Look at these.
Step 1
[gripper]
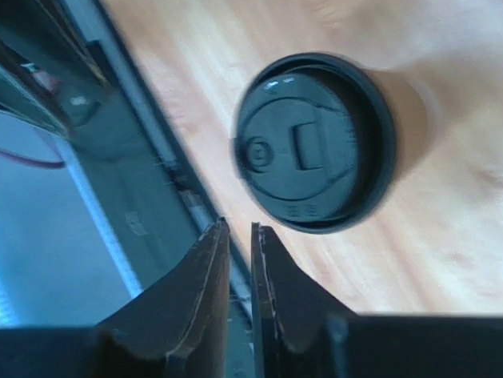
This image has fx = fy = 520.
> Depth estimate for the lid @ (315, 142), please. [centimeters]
24.0
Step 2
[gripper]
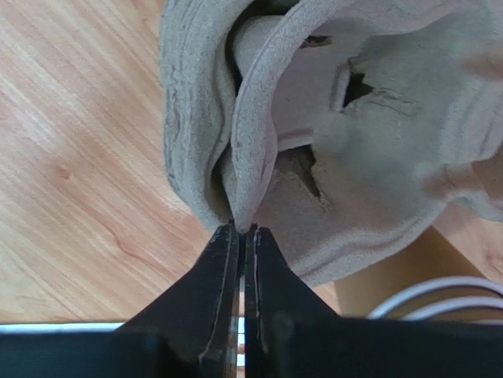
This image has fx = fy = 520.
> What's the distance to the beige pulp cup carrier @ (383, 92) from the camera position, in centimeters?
20.2
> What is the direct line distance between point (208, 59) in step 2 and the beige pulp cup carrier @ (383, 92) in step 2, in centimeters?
8.7
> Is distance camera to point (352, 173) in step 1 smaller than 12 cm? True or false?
false
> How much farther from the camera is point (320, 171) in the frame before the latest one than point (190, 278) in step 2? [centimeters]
13.9
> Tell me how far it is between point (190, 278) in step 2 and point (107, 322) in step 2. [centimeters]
26.0
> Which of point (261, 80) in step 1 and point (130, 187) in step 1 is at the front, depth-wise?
point (261, 80) in step 1
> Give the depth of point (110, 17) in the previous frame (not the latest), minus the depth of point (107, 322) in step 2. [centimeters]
14.6
